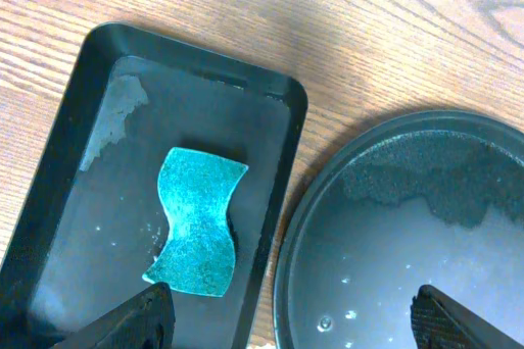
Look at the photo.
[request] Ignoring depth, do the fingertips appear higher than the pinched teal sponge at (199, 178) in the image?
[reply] no
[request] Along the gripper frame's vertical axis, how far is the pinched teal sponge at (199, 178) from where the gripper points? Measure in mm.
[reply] 44 down
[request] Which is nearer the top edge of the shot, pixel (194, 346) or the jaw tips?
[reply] the jaw tips
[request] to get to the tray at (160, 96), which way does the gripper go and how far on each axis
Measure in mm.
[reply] 123 left; 11 up; 240 forward
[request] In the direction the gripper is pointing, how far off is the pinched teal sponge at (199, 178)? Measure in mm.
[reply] 178
